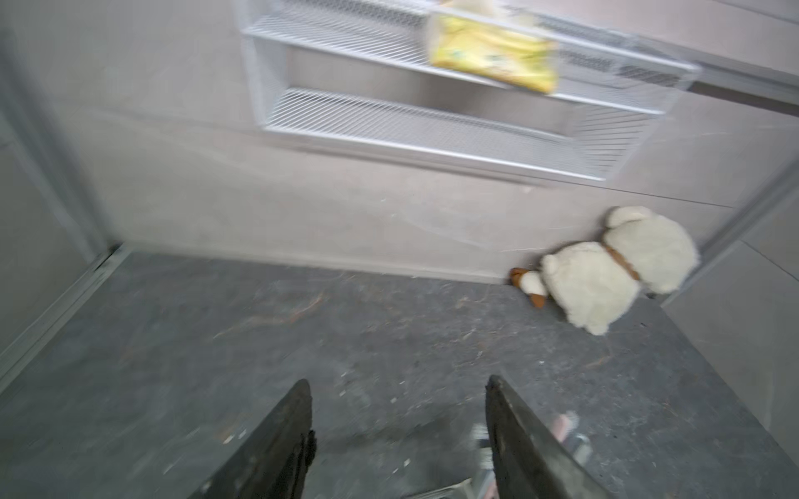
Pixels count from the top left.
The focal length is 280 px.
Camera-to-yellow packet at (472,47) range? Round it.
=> 0.25 m.
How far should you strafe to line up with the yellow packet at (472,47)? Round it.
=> Right by 0.07 m.
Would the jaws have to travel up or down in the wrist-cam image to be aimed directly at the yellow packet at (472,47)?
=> Up.
